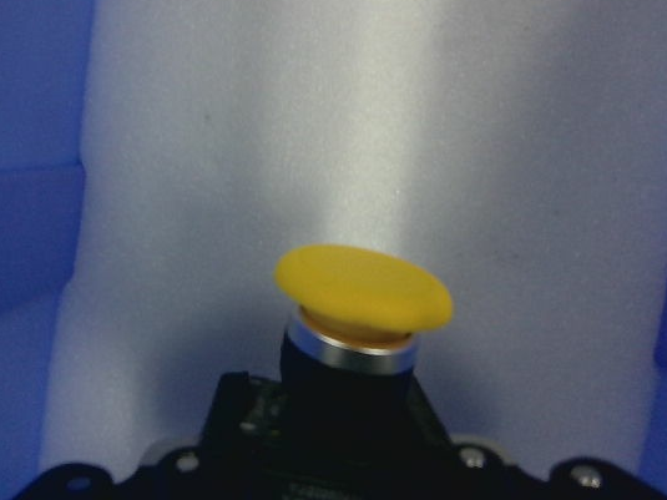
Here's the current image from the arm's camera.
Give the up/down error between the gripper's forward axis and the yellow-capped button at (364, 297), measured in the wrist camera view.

1.5 in up

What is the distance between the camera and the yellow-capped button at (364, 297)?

about 5.4 in

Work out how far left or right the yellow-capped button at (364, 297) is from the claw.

0.4 in right

